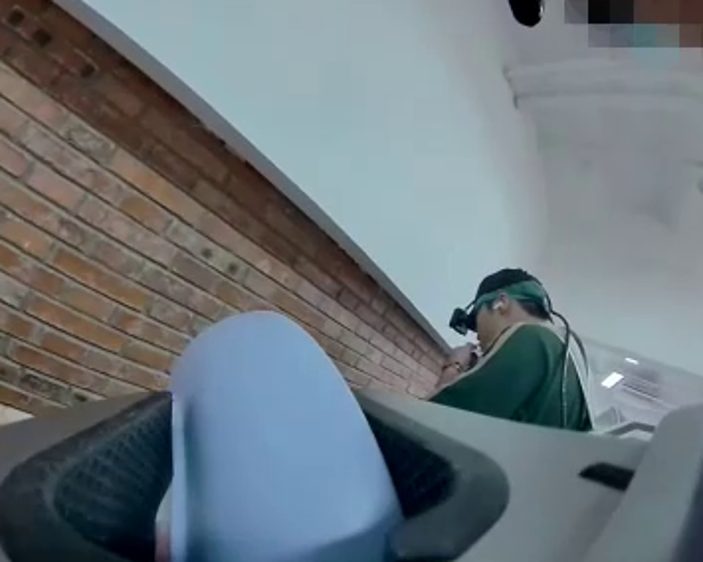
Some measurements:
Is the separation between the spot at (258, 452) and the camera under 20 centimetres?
yes
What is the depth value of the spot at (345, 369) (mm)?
roughly 1285 millimetres
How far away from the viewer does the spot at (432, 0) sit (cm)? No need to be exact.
roughly 90 centimetres
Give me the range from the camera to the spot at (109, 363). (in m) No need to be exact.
roughly 0.57 metres
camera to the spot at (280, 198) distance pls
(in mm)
roughly 811 millimetres
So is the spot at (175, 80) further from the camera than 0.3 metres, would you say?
yes
